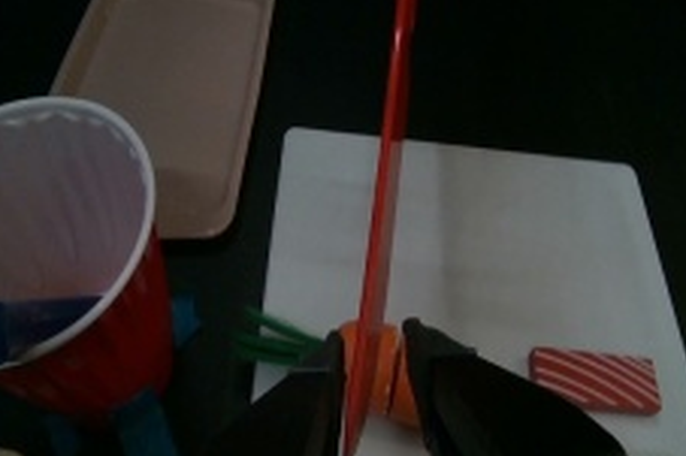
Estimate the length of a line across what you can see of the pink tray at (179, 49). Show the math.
True span ≈ 15.9 cm
Edge pixels: (57, 77), (253, 114)
Span in the image = sqrt((253 - 57)^2 + (114 - 77)^2) = 199 px
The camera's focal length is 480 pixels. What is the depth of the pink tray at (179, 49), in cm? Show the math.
Depth = focal length * true span / span in the image = 480 * 15.9 / 199 = 38.4 cm
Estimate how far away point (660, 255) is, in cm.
36.8
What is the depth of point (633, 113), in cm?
43.4
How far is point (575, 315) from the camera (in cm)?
33.6
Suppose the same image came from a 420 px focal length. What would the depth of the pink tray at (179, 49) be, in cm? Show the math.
Depth = focal length * true span / span in the image = 420 * 15.9 / 199 = 33.6 cm
